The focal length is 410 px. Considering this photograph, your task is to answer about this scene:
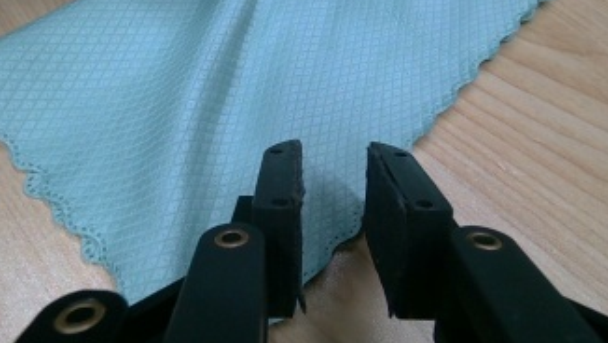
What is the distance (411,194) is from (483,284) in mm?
21

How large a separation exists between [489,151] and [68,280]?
12.4cm

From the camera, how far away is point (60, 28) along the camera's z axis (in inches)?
5.34

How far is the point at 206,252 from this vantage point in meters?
0.064

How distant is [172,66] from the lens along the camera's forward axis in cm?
13.5

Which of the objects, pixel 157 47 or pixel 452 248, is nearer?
pixel 452 248

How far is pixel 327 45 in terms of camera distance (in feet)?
0.464

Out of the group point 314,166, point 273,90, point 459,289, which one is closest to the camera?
point 459,289

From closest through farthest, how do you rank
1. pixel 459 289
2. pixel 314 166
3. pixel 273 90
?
1. pixel 459 289
2. pixel 314 166
3. pixel 273 90

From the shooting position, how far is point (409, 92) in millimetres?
134

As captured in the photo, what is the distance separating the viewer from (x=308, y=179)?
0.342ft

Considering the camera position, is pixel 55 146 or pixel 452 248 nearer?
pixel 452 248

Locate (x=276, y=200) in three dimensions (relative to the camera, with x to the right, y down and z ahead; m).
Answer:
(-0.005, 0.005, 0.073)

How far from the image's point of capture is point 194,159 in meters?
0.119

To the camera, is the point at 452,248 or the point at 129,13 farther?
the point at 129,13

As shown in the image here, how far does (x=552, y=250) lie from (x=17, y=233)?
14.5cm

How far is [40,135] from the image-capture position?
0.121 m

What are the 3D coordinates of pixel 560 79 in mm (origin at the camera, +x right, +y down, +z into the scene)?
(89, -32, 140)

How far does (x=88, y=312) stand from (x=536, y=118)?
13.5 centimetres

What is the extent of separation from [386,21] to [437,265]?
10.6 cm

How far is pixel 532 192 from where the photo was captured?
0.119 metres

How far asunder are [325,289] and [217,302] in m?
0.054

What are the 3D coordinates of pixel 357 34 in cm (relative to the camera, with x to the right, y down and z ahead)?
(1.9, -4.9, 14.5)
